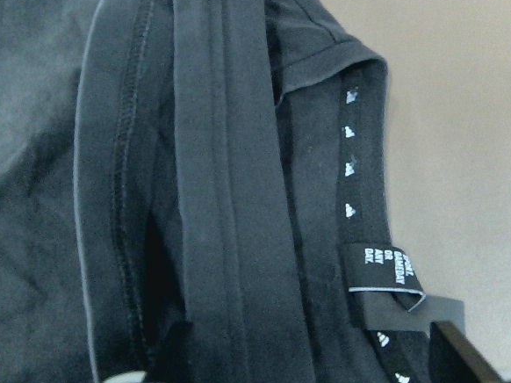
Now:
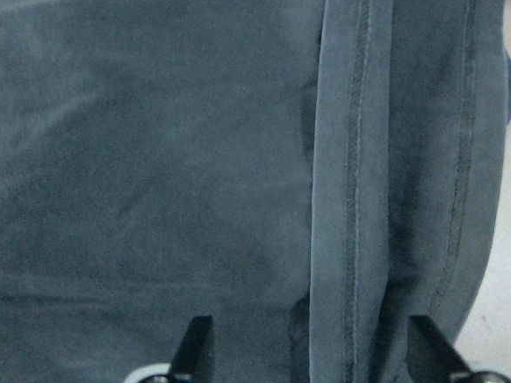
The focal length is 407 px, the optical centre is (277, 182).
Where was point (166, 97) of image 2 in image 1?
out of view
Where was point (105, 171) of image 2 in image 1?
out of view
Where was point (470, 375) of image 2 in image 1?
on the gripper
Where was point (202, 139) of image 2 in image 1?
out of view
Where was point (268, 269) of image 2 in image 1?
out of view
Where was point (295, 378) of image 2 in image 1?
out of view
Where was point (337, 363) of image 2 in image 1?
out of view
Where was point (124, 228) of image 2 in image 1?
out of view
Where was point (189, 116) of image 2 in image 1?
out of view
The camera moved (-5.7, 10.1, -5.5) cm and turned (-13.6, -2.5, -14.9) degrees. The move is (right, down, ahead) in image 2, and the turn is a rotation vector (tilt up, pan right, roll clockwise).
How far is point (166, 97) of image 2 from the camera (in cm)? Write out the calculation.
Match in image 1: out of view, so can't triangulate
Depth ≈ 21.9 cm
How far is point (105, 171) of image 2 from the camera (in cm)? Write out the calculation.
Match in image 1: out of view, so can't triangulate
Depth ≈ 21.1 cm
